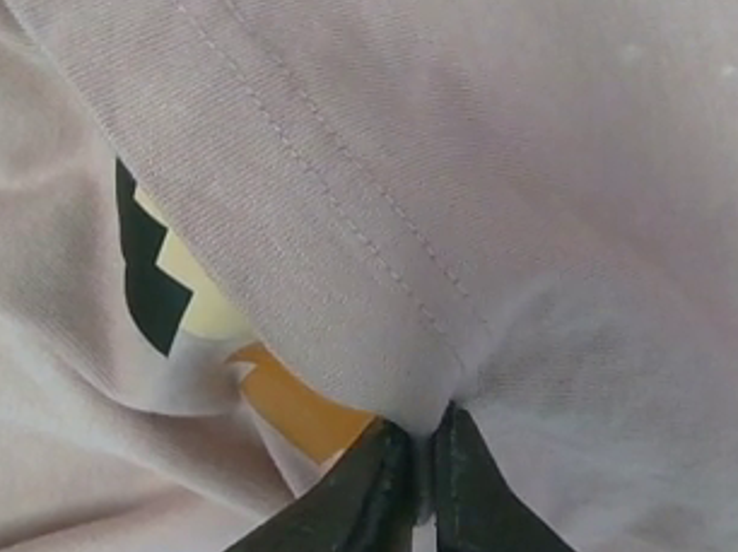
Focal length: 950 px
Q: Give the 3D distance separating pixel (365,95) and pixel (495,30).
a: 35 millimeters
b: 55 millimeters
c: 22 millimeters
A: c
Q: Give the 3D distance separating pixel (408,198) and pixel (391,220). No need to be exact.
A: 5 millimeters
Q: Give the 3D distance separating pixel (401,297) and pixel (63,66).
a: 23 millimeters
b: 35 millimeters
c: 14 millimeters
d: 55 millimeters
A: d
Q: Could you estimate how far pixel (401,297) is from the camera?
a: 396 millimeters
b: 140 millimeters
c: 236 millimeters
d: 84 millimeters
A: b
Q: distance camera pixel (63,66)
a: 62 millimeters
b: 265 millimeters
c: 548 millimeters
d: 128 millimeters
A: d
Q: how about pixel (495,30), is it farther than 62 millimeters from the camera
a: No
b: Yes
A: b
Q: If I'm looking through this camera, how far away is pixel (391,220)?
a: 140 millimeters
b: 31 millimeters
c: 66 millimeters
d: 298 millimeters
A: a
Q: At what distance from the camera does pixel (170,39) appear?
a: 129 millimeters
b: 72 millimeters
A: a
